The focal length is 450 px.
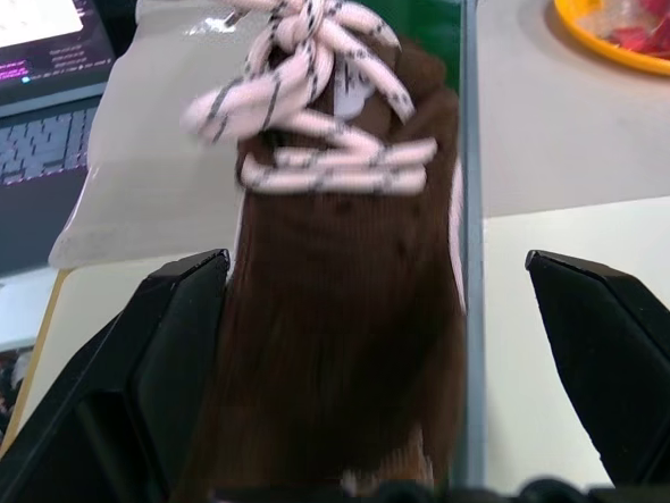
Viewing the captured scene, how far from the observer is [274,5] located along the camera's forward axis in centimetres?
10.4

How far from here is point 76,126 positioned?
0.447 m

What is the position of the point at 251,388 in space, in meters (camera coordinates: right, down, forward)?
(-0.020, 0.033, 0.107)

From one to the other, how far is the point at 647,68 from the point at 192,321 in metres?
0.387

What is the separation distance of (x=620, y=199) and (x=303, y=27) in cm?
24.0

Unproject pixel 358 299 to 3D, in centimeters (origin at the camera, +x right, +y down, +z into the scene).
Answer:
(0.6, 1.1, 10.6)

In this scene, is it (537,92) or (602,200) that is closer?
(602,200)

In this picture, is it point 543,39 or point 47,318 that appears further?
point 543,39

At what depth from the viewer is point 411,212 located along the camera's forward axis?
4.41 inches

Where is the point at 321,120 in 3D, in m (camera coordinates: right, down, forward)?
(-0.003, -0.034, 0.115)

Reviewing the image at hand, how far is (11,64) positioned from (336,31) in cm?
49.0

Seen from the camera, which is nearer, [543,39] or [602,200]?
[602,200]

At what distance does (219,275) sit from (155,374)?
0.032m

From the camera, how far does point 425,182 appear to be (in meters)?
0.115

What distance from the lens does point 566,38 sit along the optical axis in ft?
1.232

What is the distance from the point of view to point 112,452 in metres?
0.063

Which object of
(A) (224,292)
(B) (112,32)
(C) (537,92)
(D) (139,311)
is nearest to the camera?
(D) (139,311)

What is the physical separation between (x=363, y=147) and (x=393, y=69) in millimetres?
24

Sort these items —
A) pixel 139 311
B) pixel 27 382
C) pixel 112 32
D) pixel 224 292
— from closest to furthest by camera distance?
pixel 139 311
pixel 224 292
pixel 27 382
pixel 112 32

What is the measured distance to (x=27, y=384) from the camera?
8.78 inches

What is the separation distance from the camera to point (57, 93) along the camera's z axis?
1.520ft

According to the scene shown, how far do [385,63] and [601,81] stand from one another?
0.304m

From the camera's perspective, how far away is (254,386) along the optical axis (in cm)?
10.7
